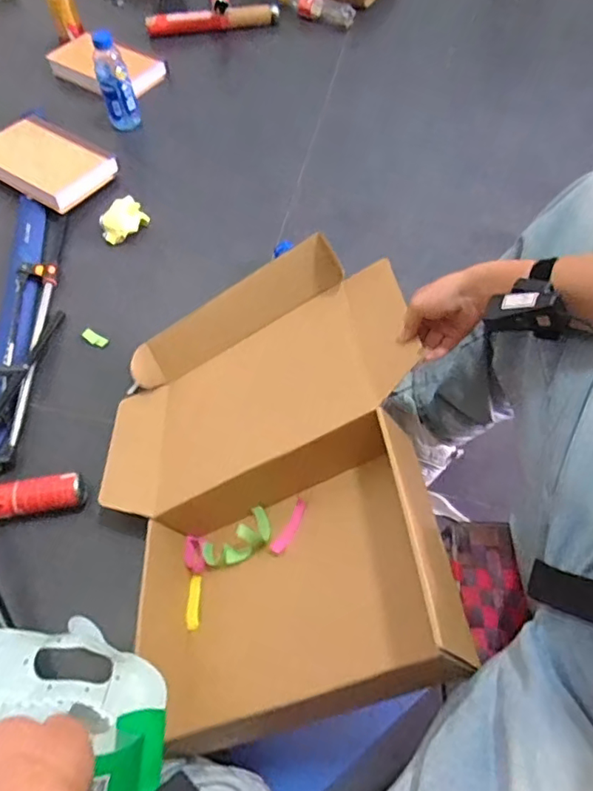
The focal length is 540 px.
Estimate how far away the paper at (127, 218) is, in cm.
109.0
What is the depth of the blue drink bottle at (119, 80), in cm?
122.0
